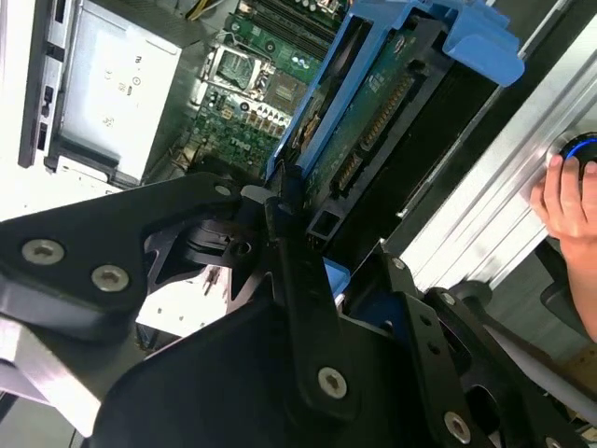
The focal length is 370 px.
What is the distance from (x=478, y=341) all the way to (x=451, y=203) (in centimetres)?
47.1

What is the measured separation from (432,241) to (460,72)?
0.514 metres

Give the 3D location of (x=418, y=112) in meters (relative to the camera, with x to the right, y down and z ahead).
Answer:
(0.032, -0.029, 0.096)

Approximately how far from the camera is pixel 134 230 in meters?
0.079

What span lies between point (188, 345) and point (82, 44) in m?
0.310

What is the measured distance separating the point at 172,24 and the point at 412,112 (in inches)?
12.49

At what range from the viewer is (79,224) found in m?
0.074

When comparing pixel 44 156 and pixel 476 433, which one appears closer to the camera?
pixel 476 433

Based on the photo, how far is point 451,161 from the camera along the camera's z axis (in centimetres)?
31.9

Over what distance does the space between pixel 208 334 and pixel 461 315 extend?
0.260ft

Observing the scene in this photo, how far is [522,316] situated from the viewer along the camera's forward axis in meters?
1.850

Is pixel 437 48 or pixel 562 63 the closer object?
pixel 437 48

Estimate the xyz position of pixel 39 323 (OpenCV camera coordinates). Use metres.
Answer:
(-0.044, 0.017, 0.063)

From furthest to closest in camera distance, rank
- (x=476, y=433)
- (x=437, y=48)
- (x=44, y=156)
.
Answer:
(x=44, y=156)
(x=437, y=48)
(x=476, y=433)

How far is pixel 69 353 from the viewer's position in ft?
0.203

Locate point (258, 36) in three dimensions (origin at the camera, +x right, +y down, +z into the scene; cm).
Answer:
(-4.2, -20.6, 40.8)

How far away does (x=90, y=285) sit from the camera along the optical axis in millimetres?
64

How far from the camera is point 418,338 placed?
86 mm

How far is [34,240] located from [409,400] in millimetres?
78

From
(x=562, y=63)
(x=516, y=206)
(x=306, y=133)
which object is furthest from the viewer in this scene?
(x=516, y=206)

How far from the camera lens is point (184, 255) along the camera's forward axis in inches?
4.20

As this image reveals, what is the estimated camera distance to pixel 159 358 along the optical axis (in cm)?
6.2

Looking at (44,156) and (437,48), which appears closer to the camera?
(437,48)
